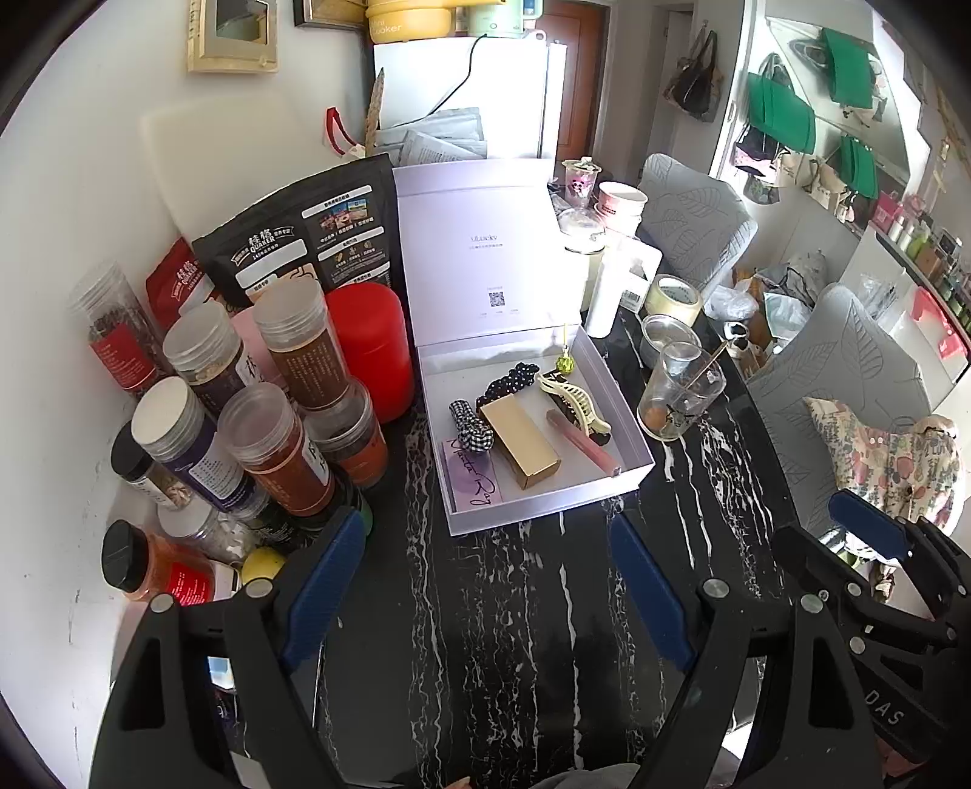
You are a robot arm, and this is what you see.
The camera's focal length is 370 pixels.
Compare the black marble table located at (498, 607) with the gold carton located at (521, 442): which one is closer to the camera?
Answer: black marble table
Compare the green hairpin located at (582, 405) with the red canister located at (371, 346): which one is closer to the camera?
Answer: red canister
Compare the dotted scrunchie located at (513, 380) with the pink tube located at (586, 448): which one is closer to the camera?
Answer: pink tube
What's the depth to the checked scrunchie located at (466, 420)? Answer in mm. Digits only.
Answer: 415
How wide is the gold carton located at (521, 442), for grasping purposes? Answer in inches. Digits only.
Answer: 1.9
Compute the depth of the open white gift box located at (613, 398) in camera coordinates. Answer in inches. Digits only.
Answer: 17.1
